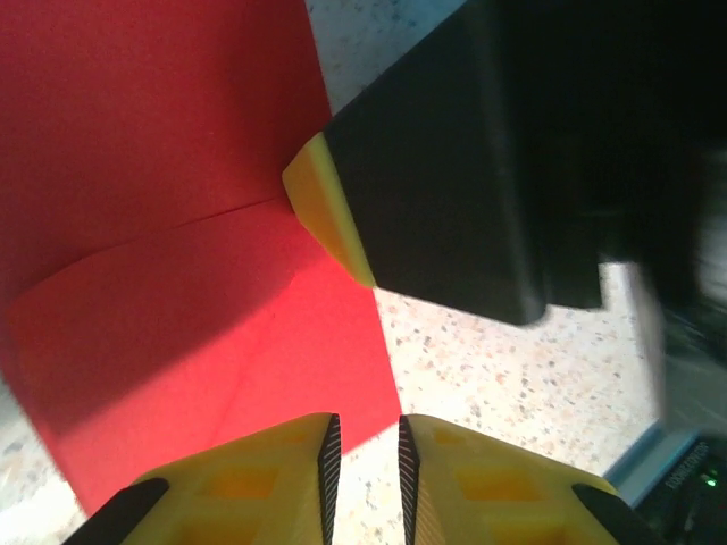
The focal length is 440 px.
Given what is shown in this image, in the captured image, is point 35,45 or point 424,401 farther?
point 424,401

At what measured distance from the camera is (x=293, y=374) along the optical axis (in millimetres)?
135

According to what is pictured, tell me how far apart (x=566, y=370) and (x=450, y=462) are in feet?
0.54

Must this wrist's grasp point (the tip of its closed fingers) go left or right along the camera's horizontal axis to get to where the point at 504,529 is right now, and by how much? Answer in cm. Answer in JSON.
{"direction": "right", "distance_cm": 1.7}

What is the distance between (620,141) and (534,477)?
0.169ft

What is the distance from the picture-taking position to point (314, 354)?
138 mm

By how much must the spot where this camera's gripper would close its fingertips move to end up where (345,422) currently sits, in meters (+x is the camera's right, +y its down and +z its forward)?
(-0.007, 0.017, 0.056)

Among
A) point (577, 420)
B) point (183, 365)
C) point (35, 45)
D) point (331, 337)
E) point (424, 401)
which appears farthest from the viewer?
point (577, 420)

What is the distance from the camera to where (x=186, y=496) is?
2.32 inches

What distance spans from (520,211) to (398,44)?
0.269 feet

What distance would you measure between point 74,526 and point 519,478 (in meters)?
0.11

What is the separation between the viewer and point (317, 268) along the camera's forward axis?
0.434 feet

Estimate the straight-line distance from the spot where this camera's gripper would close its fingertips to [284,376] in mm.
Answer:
48

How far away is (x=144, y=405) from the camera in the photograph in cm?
11.5

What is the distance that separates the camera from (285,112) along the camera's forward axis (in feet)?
0.39

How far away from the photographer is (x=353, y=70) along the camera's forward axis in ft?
0.41

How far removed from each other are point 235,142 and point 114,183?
0.099 ft

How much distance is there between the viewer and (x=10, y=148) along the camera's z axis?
0.09 m

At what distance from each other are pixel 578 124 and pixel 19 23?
107 mm

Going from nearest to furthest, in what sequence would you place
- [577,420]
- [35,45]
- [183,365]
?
1. [35,45]
2. [183,365]
3. [577,420]

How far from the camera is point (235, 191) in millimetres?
116

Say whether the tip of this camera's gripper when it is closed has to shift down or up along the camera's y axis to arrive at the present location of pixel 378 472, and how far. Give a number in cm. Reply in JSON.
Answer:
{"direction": "down", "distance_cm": 3.9}

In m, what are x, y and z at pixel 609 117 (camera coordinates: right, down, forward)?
(0.037, -0.023, 0.065)

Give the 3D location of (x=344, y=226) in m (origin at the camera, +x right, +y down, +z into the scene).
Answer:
(-0.004, -0.009, 0.092)

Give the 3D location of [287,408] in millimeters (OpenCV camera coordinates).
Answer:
(-23, 42, 137)

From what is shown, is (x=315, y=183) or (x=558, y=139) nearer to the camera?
(x=558, y=139)
